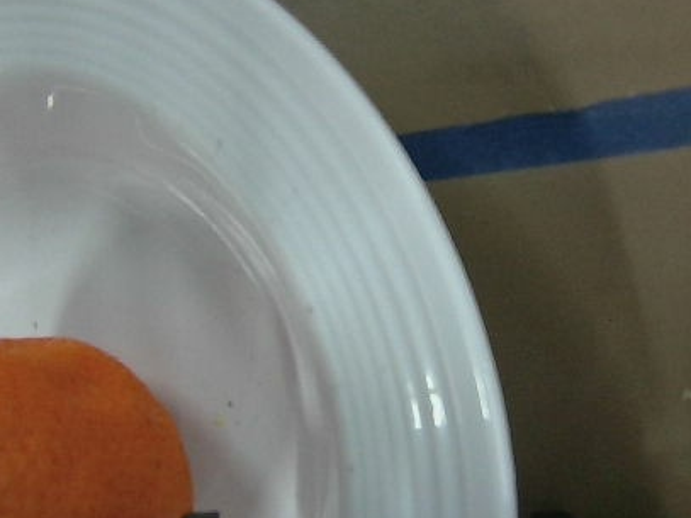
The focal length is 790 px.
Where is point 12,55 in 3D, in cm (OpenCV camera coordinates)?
(-7.0, -4.3, 16.5)

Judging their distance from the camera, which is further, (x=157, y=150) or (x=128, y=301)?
(x=128, y=301)

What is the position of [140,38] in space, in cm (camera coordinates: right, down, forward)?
(-3.9, -4.2, 14.8)

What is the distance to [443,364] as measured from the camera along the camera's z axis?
0.12 meters

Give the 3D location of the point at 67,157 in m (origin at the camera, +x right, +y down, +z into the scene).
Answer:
(-0.062, -0.023, 0.174)

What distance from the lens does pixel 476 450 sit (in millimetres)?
122

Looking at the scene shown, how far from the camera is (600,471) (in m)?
0.14

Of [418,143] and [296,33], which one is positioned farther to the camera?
[418,143]

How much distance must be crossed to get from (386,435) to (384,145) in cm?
4.8

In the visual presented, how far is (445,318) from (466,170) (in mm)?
40

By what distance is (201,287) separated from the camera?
171 mm

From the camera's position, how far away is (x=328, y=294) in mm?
135

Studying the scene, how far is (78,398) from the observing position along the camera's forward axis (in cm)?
14.7

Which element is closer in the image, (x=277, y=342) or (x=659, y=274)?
(x=659, y=274)

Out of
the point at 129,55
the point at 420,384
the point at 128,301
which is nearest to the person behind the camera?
the point at 420,384

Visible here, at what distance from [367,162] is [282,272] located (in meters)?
0.03

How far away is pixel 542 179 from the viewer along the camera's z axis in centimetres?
14.6

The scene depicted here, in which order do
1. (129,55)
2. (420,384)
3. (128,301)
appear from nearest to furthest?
(420,384), (129,55), (128,301)

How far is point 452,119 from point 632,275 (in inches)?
1.72

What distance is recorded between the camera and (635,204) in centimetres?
13.9

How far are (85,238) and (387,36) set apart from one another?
84 mm

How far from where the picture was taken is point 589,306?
5.65 inches

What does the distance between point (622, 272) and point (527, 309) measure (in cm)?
1.8
